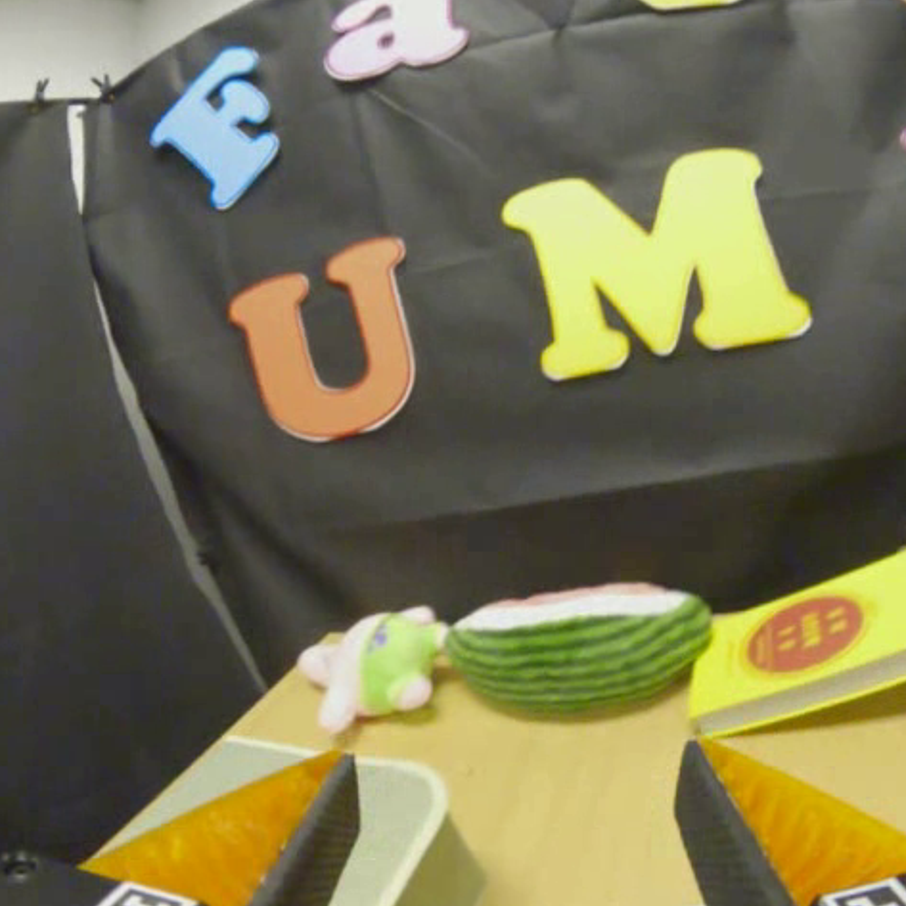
the striped green watermelon-slice cushion at (579, 644) to the red round emblem at (813, 642) dist:
9.3 inches
true length of the striped green watermelon-slice cushion:
11.2 inches
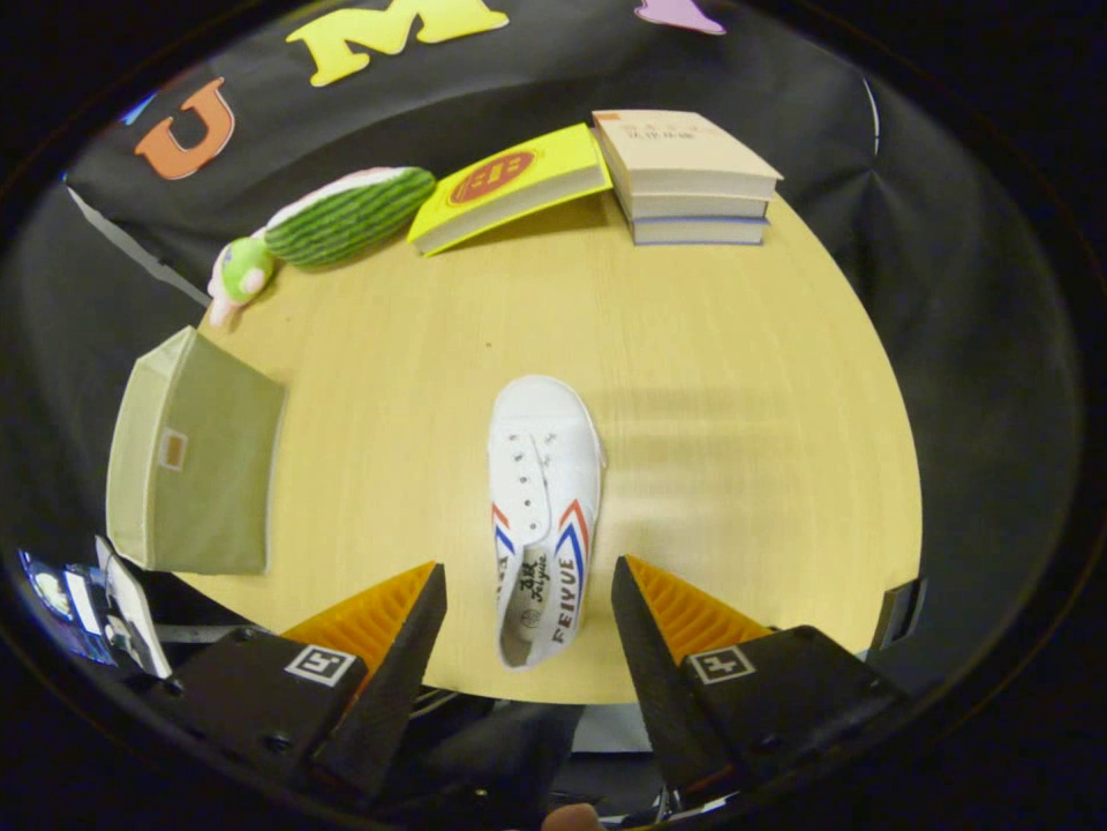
the green plush toy at (326, 226) to the yellow book at (511, 186) dist:
10.5 inches
